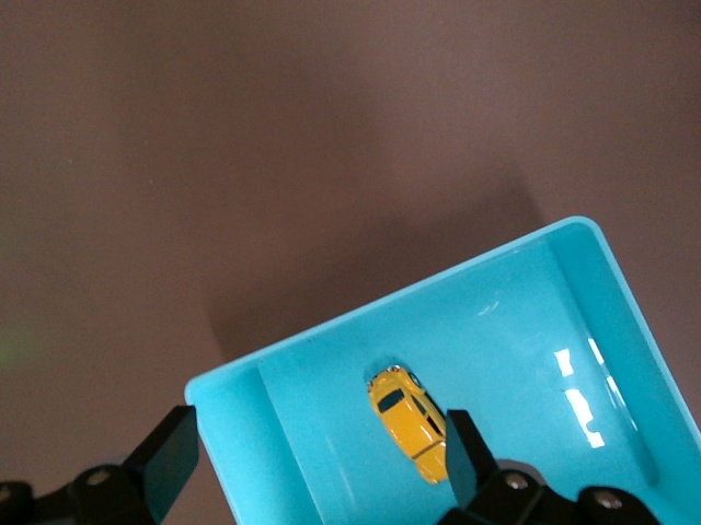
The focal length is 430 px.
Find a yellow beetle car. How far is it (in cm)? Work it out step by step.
Location: (402, 405)
Endpoints: (393, 437), (437, 408)
Size in the image = √((437 − 393)² + (437 − 408)²) = 53 px
True size ≈ 4.6 cm
Depth = focal length × true size / size in the image = 430 × 4.6 / 53 = 37.3 cm
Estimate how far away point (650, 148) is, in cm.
33.2
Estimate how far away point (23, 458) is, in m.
0.507
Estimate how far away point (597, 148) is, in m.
0.341
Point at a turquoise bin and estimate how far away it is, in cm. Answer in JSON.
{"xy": [529, 336], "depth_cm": 35.9}
